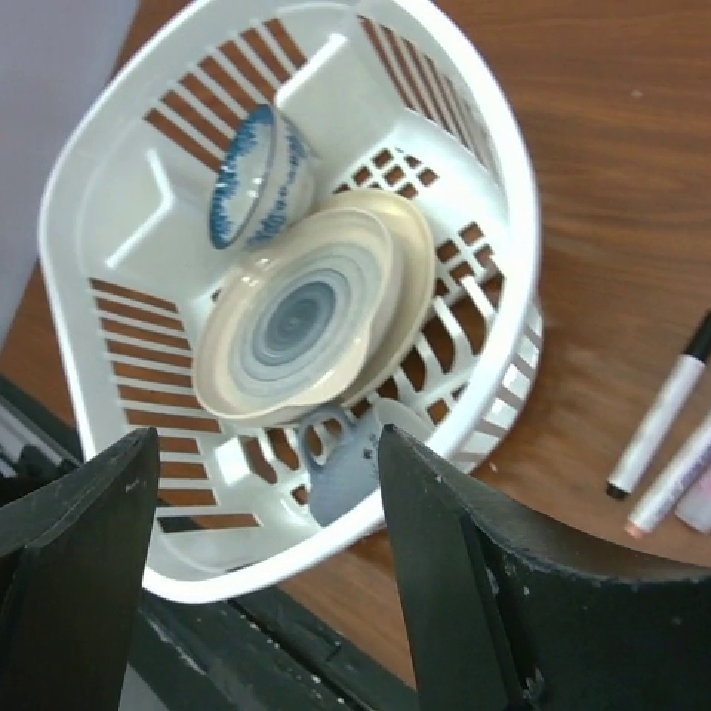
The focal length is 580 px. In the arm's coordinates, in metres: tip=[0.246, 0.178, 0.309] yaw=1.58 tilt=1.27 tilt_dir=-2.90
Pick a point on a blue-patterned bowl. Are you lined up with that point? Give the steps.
Blue-patterned bowl: pixel (262, 193)
Spot straight below the gripper: (533, 505)
Gap right in the picture ≈ -0.130 m
Gap up in the picture ≈ 0.217 m
Picture right, in the arm's axes = (cos(yaw), sin(yaw)) = (cos(1.58), sin(1.58)) = (-0.009, 1.000)
Picture up, in the arm's axes = (-sin(yaw), cos(yaw)) = (-1.000, -0.009)
Move = gap right × picture right + gap up × picture up = -0.130 × (-0.009, 1.000) + 0.217 × (-1.000, -0.009) = (-0.216, -0.132) m
New position = tip + move = (0.246, 0.178) + (-0.216, -0.132) = (0.030, 0.046) m
Distance to move = √((-0.216)² + (-0.132)²) = 0.253 m
Lined up (within 0.02 m)? 0.253 ≥ 0.02, so no
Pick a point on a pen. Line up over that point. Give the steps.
Pen: pixel (677, 388)
Spot straight below the gripper: (533, 505)
Gap right in the picture ≈ 0.089 m
Gap up in the picture ≈ 0.061 m
Picture right, in the arm's axes = (cos(yaw), sin(yaw)) = (cos(1.58), sin(1.58)) = (-0.009, 1.000)
Picture up, in the arm's axes = (-sin(yaw), cos(yaw)) = (-1.000, -0.009)
Move = gap right × picture right + gap up × picture up = 0.089 × (-0.009, 1.000) + 0.061 × (-1.000, -0.009) = (-0.062, 0.088) m
New position = tip + move = (0.246, 0.178) + (-0.062, 0.088) = (0.184, 0.266) m
Distance to move = √((-0.062)² + 0.088²) = 0.108 m
Lined up already (within 0.02 m)? 0.108 ≥ 0.02, so no
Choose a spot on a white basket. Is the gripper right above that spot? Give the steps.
White basket: pixel (400, 110)
Spot straight below the gripper: (533, 505)
Gap right in the picture ≈ -0.052 m
Gap up in the picture ≈ 0.307 m
Picture right, in the arm's axes = (cos(yaw), sin(yaw)) = (cos(1.58), sin(1.58)) = (-0.009, 1.000)
Picture up, in the arm's axes = (-sin(yaw), cos(yaw)) = (-1.000, -0.009)
Move = gap right × picture right + gap up × picture up = -0.052 × (-0.009, 1.000) + 0.307 × (-1.000, -0.009) = (-0.307, -0.055) m
New position = tip + move = (0.246, 0.178) + (-0.307, -0.055) = (-0.061, 0.123) m
Distance to move = √((-0.307)² + (-0.055)²) = 0.312 m
Lined up (within 0.02 m)? 0.312 ≥ 0.02, so no
